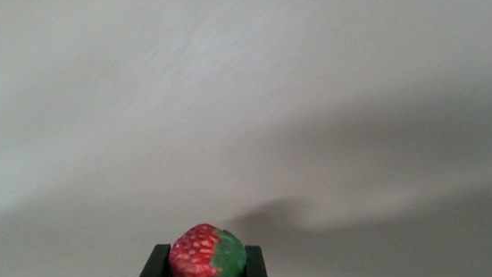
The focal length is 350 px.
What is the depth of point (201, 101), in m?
0.196
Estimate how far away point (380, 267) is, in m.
0.186
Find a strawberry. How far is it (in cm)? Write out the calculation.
Position in the image: (207, 258)
Edge pixels: (171, 271), (246, 259)
Apparent size = √((246 − 171)² + (271 − 259)²) = 76 px
Real size ≈ 3.0 cm
Distance from the camera = focal length × real size / apparent size = 350 × 3.0 / 76 = 13.8 cm
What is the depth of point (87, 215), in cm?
22.4
